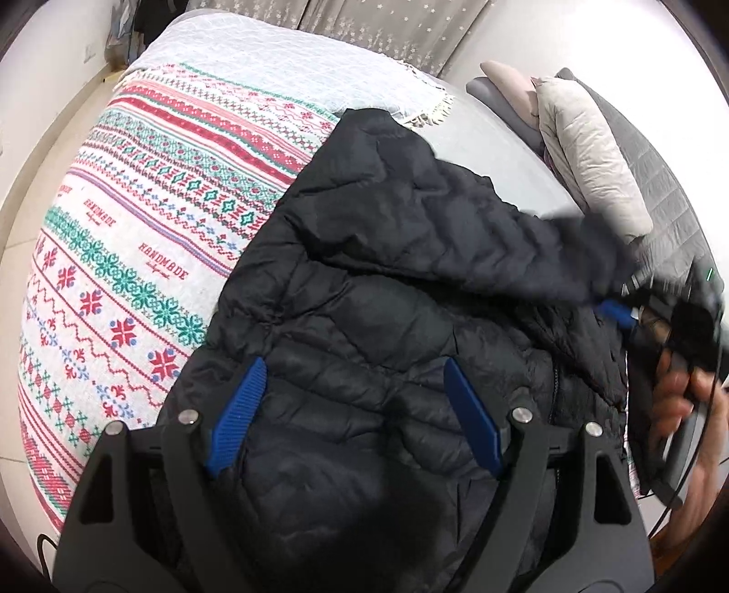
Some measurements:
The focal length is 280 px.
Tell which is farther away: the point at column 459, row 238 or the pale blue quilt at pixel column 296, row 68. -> I think the pale blue quilt at pixel column 296, row 68.
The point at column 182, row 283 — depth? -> Depth: 13 cm.
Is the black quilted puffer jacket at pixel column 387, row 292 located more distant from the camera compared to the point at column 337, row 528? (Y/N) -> Y.
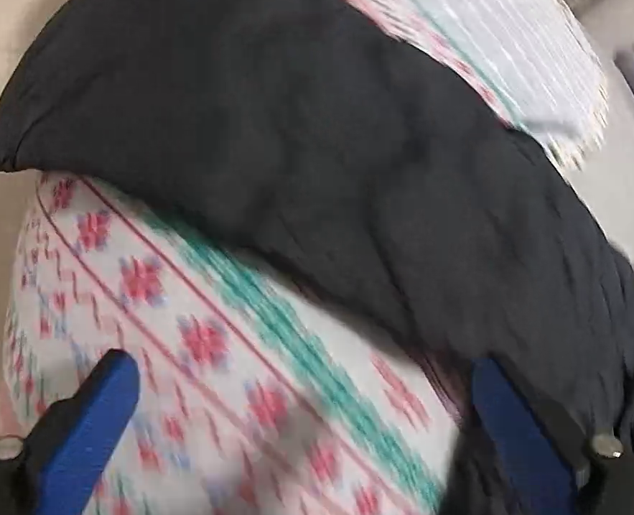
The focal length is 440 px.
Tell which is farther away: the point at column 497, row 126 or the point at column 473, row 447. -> I think the point at column 497, row 126.
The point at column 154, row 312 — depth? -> Depth: 12 cm.
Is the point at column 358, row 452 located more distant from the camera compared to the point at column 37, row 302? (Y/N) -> Y.
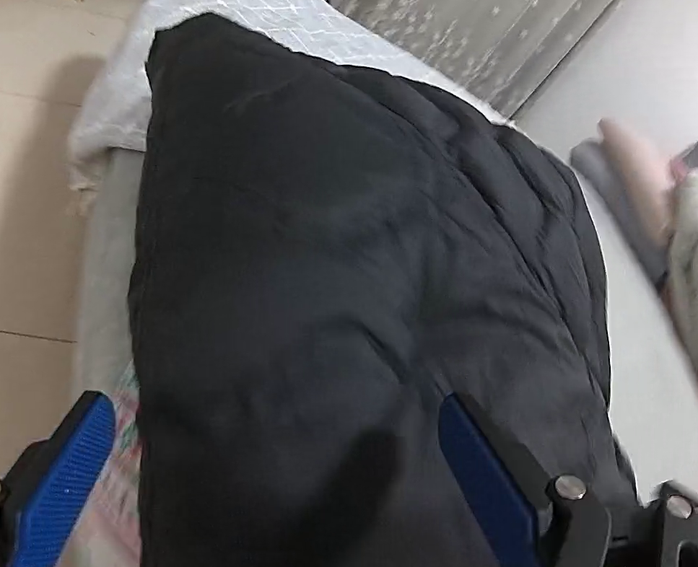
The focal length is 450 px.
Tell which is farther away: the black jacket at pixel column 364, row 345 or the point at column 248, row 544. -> I think the black jacket at pixel column 364, row 345.
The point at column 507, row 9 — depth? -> Depth: 156 cm.
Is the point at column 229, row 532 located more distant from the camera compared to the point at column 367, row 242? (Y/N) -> N.
